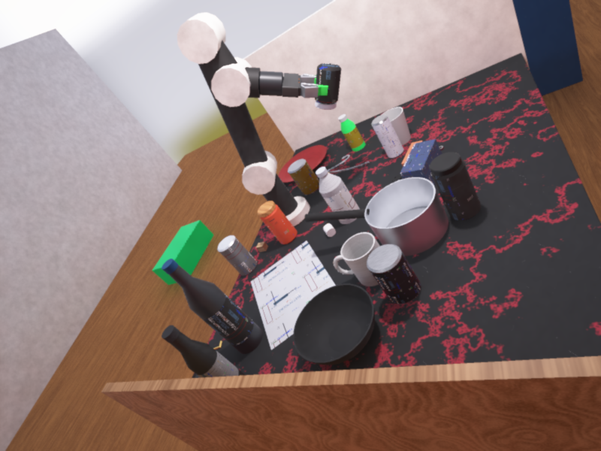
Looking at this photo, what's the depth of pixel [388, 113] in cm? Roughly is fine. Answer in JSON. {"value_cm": 125}
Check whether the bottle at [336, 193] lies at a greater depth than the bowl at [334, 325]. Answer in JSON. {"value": true}
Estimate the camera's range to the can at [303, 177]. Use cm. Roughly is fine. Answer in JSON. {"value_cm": 130}
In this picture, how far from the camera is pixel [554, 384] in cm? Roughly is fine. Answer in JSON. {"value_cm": 38}
